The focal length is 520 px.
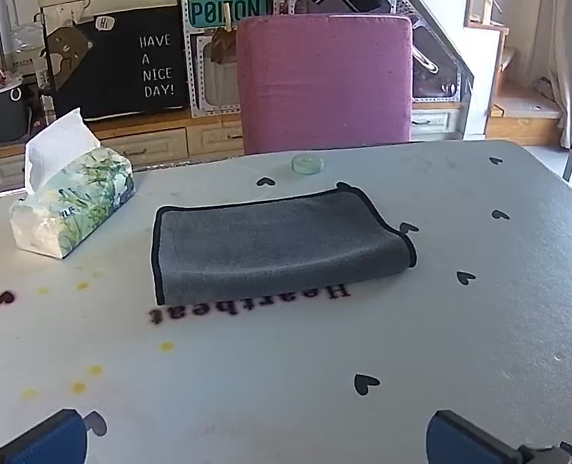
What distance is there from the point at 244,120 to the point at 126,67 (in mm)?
599

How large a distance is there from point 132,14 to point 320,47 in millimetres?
821

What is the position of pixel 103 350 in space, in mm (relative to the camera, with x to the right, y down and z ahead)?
(-187, 120, 497)

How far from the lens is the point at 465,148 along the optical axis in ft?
3.04

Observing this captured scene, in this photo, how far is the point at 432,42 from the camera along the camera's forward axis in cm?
238.5

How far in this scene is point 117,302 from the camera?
55.9 cm

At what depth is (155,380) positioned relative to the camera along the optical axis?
0.47 metres

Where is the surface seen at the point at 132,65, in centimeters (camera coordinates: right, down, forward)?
(-67.7, -76.3, 217.3)

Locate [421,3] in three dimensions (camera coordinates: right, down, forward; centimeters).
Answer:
(65.3, -110.4, 224.5)

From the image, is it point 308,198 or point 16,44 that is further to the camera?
point 16,44

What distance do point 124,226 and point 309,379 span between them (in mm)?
355

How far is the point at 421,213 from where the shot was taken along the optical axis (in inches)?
28.68

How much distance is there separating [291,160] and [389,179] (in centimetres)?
16.5

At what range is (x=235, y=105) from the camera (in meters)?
2.33

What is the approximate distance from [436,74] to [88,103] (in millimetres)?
1711

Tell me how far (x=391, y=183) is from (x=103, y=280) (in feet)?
1.50

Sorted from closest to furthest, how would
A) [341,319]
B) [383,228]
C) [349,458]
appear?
1. [349,458]
2. [341,319]
3. [383,228]

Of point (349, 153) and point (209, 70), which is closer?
point (349, 153)

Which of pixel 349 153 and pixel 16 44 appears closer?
pixel 349 153

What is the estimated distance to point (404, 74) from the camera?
2.21m

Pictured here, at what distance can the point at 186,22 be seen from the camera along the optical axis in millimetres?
2061

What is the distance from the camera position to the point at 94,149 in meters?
0.70

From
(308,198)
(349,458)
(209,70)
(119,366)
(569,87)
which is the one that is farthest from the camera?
(569,87)
